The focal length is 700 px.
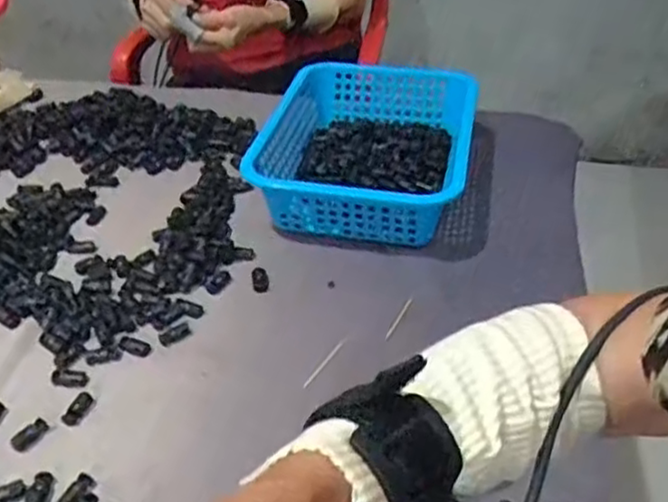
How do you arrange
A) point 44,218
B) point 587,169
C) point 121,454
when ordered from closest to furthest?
point 121,454 < point 44,218 < point 587,169

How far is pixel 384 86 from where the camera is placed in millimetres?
890

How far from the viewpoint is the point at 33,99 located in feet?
3.307

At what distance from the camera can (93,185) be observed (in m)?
0.815

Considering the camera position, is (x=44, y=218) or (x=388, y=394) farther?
(x=44, y=218)

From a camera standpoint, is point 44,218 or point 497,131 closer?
point 44,218

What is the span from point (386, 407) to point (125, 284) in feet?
1.577

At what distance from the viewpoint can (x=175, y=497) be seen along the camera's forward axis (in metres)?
0.503

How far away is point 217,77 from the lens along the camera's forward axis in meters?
1.161

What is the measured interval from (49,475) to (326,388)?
218 millimetres

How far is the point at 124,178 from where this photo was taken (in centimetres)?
82.8

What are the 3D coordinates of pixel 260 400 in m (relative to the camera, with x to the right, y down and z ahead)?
(-0.061, 0.123, 0.581)

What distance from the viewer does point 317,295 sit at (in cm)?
67.4

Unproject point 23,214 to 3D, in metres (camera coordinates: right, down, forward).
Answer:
(-0.331, -0.039, 0.750)

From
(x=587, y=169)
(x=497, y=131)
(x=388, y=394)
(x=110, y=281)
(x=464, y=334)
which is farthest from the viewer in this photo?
(x=587, y=169)

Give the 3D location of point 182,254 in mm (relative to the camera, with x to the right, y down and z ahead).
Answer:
(-150, 3, 699)

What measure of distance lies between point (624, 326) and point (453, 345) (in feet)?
0.240

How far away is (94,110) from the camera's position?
934 mm

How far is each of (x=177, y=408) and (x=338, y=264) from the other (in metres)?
0.218

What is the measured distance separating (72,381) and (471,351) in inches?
15.86

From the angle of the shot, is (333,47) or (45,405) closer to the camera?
(45,405)

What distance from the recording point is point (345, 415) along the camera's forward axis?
0.834ft

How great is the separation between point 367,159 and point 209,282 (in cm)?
23.5
